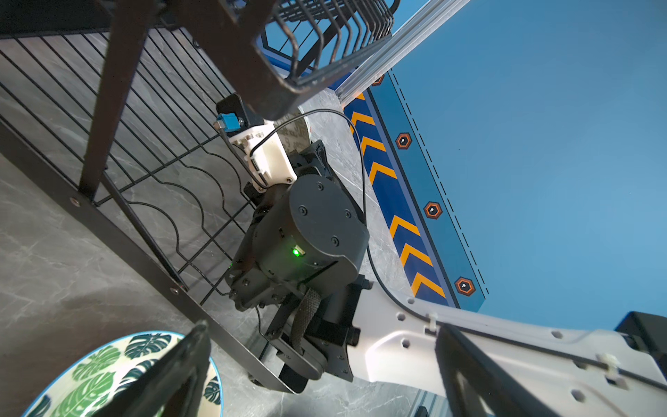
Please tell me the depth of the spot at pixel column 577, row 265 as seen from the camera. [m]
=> Its depth is about 0.476 m.
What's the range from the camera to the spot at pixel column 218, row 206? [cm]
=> Estimated at 31.2 cm.
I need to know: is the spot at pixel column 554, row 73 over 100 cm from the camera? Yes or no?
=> No.
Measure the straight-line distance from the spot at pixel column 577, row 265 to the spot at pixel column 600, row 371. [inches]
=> It comes to 19.3 in.
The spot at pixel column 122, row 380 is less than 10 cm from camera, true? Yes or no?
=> No.
